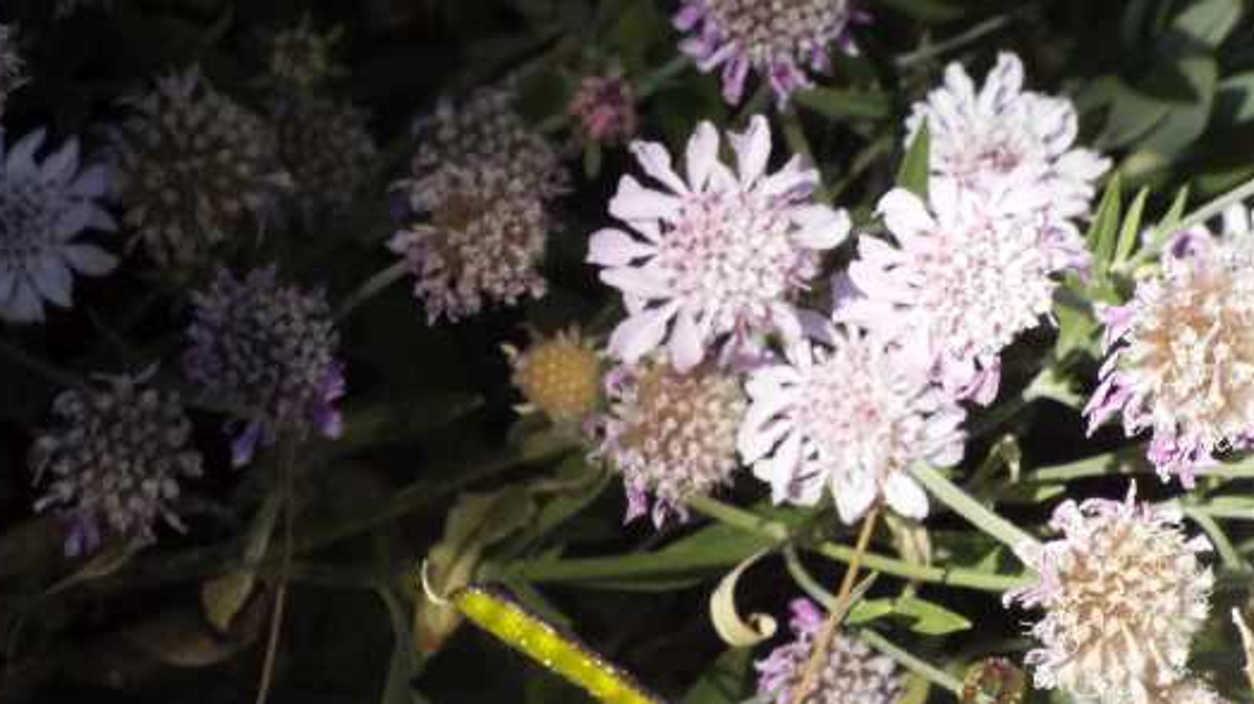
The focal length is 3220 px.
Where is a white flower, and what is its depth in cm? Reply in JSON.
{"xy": [711, 247], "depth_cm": 40.8}
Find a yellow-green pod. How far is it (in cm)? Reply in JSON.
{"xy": [606, 693], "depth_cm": 34.4}
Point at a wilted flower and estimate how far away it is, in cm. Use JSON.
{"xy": [1202, 353], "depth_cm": 38.8}
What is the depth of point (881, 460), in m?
0.41
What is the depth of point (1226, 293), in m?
0.39
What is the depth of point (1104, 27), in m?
0.47
